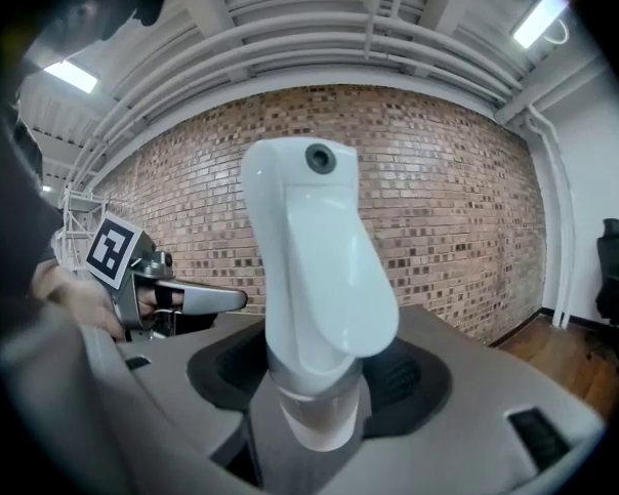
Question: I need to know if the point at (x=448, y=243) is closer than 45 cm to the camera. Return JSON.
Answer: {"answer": false}

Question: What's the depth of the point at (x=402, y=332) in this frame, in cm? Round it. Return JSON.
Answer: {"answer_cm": 54}

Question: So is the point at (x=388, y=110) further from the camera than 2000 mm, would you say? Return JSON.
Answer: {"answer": false}

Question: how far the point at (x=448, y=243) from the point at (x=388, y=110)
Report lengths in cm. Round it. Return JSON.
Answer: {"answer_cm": 106}

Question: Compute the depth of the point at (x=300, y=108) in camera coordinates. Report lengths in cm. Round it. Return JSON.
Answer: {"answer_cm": 90}

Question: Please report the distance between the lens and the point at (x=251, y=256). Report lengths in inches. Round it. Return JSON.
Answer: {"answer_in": 37}

